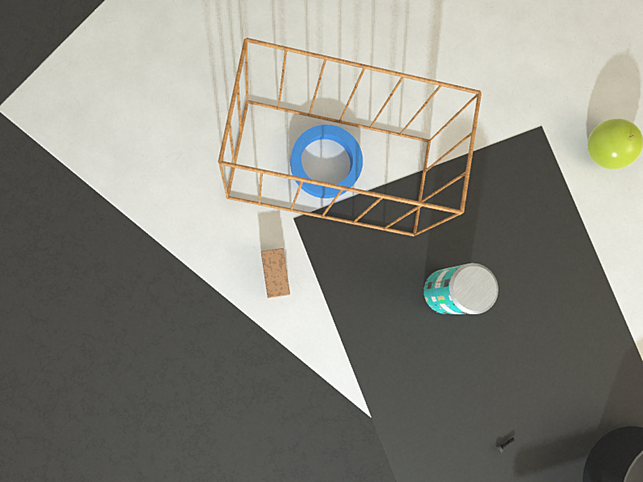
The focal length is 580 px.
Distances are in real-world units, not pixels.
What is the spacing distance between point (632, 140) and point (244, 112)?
57.4cm

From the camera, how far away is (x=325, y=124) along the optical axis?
2.820 ft

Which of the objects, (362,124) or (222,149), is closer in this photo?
(222,149)

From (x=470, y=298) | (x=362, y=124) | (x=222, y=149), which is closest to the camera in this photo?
(x=222, y=149)

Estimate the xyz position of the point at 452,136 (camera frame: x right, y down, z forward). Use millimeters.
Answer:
(204, -163, 907)

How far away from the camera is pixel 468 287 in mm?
754

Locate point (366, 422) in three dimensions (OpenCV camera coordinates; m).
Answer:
(0.122, 0.495, 1.597)

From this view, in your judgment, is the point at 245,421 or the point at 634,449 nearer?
the point at 634,449

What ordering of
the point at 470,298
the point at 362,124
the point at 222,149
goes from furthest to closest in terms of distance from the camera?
the point at 362,124, the point at 470,298, the point at 222,149

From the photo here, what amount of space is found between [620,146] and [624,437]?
423 millimetres

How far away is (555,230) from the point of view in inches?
35.73

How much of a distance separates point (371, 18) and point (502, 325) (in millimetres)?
516

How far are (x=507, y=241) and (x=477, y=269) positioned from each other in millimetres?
165

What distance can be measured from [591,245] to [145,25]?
0.760m

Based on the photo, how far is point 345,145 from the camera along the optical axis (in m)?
0.869

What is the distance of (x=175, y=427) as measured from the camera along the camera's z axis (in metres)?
1.537

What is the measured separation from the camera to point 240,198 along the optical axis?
85.1 centimetres

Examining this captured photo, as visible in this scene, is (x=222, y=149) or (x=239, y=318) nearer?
(x=222, y=149)

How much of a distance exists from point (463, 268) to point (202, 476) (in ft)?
3.569

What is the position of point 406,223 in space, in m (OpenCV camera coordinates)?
(0.128, -0.026, 0.881)

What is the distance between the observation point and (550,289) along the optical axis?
89.5 centimetres

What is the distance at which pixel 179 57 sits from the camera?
0.872 metres

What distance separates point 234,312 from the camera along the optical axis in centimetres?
159.1
